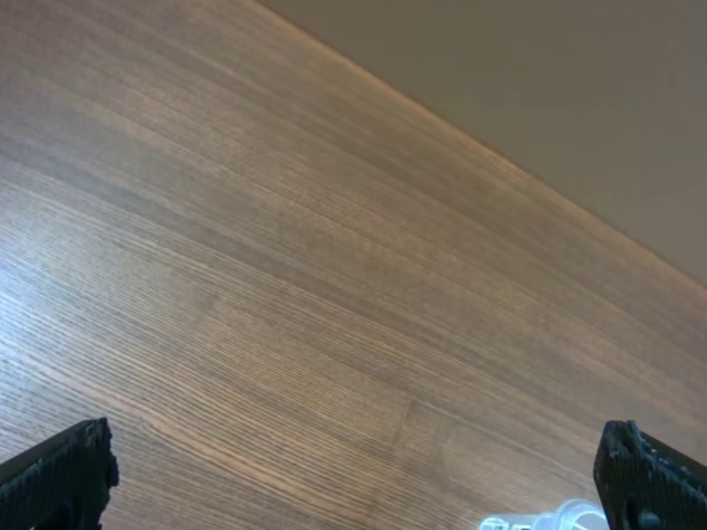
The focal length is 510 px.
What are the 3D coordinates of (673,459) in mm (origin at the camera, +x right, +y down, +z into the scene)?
(48, 29, 75)

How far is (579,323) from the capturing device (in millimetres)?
475

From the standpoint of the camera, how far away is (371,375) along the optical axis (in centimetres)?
37.8

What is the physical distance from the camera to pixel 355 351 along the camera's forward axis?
1.250 ft

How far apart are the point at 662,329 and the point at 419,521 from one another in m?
0.340

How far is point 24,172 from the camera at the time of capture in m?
0.345

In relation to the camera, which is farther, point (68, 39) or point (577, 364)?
point (577, 364)

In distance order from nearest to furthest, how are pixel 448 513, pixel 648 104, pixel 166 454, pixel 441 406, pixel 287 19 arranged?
pixel 166 454 < pixel 448 513 < pixel 441 406 < pixel 648 104 < pixel 287 19

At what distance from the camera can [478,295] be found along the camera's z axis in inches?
17.46

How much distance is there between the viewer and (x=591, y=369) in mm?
457

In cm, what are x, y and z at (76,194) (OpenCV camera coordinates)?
(-19.4, -4.9, 35.2)

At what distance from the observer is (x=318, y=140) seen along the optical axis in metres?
0.447

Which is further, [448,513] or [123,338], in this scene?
[448,513]

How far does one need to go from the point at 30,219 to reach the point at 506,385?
0.376 metres

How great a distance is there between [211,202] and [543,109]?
312 millimetres

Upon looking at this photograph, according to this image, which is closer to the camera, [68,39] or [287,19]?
[68,39]

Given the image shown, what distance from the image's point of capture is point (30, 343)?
0.306m

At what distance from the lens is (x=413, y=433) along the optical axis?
0.372 m

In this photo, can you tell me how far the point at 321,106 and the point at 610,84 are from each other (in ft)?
0.821

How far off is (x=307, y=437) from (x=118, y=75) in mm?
317

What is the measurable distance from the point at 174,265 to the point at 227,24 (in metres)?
0.245

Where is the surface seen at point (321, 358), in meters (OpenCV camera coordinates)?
(-0.023, 0.069, 0.369)

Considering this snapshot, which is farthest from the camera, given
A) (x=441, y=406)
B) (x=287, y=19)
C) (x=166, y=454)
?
(x=287, y=19)
